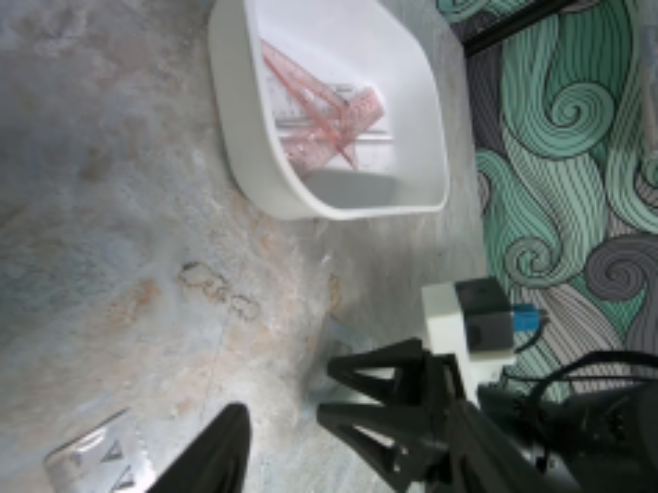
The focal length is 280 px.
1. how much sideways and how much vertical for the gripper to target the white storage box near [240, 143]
Left 6.2 cm, up 6.9 cm.
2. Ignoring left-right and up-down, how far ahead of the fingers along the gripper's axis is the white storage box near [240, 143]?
Roughly 10.8 cm.
